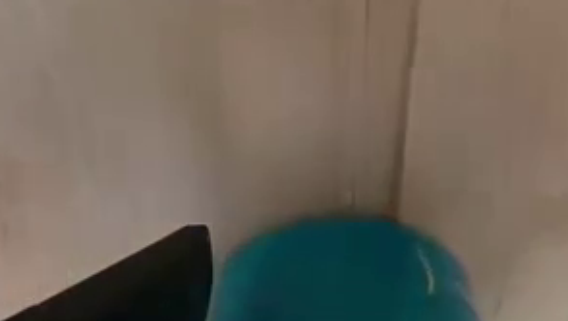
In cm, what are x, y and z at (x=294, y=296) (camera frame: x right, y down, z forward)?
(0.2, 2.3, 10.9)

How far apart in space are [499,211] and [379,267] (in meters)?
0.032

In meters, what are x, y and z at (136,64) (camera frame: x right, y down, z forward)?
(-0.025, -0.017, 0.112)

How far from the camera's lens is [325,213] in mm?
127

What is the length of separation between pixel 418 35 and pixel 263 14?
0.027 meters

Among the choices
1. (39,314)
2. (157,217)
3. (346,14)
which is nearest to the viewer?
(39,314)

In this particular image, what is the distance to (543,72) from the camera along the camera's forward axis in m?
0.109

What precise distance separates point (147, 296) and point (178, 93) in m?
0.042

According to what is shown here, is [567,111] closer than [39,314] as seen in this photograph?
No

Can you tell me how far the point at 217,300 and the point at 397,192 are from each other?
0.133ft

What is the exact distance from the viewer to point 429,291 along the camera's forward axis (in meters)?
0.110

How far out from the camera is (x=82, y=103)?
11.6 centimetres

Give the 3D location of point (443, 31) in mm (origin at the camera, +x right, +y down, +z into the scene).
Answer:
(28, -23, 106)

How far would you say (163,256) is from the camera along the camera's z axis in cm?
9.4

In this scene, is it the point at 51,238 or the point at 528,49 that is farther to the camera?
the point at 51,238

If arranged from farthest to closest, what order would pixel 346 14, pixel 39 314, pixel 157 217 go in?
pixel 157 217, pixel 346 14, pixel 39 314

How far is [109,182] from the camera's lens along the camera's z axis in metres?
0.125

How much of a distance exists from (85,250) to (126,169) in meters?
0.022

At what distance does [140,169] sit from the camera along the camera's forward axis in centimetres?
12.3

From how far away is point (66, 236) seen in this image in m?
0.132

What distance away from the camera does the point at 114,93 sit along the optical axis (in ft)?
0.377

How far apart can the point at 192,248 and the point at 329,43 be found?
41 millimetres
